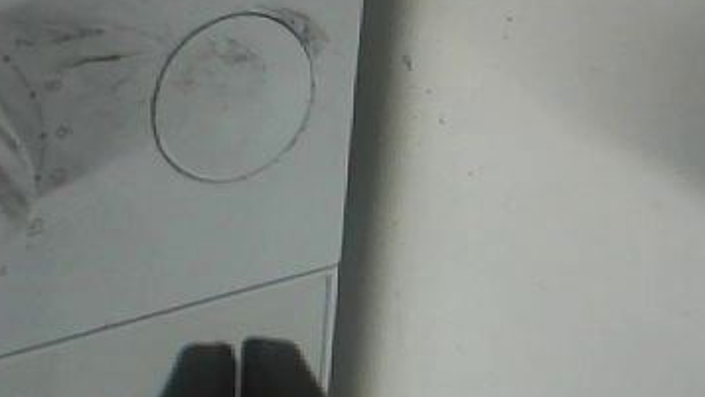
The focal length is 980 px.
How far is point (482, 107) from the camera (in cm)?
19.6
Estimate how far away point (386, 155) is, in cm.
22.9
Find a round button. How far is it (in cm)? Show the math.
Position in the image: (234, 99)
Opposite edges: (169, 161), (295, 36)
Apparent size = sqrt((295 - 169)^2 + (161 - 36)^2) = 177 px
True size: about 3.5 cm
Distance from the camera = focal length * true size / apparent size = 980 * 3.5 / 177 = 19.4 cm
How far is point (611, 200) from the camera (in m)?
0.170
